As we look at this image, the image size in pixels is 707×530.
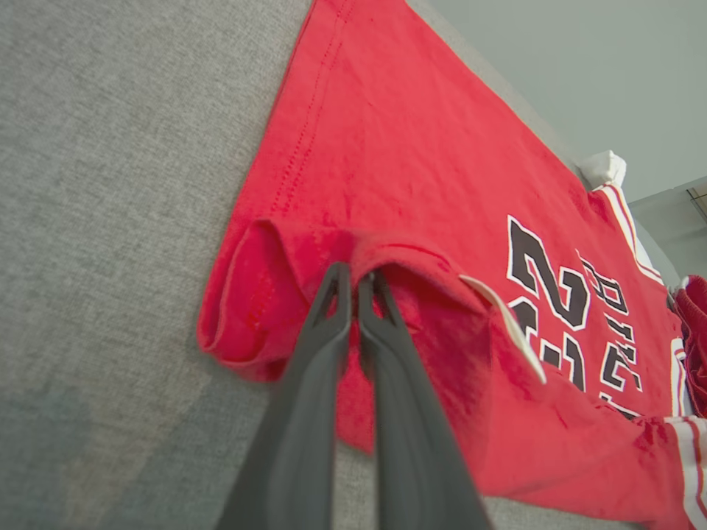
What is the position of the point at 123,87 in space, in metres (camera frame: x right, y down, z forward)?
(-0.068, -0.053, 0.101)

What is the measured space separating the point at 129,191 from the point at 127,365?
47 millimetres

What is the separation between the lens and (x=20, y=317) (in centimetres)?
7.8

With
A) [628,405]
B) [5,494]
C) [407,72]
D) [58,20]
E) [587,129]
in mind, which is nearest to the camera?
[5,494]

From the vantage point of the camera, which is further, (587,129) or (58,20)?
(587,129)

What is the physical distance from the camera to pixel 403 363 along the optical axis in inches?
2.85

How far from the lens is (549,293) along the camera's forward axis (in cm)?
20.7

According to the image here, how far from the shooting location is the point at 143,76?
0.346ft

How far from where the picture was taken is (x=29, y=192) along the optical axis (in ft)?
0.273

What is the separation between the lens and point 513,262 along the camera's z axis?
194 millimetres

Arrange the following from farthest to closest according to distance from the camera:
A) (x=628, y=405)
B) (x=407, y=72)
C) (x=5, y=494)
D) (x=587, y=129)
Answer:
(x=587, y=129)
(x=628, y=405)
(x=407, y=72)
(x=5, y=494)

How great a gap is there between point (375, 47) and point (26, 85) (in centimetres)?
14.7

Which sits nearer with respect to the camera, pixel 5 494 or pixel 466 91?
pixel 5 494

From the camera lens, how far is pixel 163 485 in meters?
0.089

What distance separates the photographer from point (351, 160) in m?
0.143

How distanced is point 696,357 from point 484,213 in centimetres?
33.2

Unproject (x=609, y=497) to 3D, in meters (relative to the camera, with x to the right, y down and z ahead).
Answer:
(0.137, 0.125, 0.193)

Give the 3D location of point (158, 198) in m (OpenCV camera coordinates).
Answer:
(-0.056, -0.019, 0.100)

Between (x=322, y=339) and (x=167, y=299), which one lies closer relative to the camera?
(x=322, y=339)

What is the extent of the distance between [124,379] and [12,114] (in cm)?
7.3

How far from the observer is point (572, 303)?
0.721 ft

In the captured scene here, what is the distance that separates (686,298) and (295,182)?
1.448 feet

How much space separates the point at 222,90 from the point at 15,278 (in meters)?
0.083
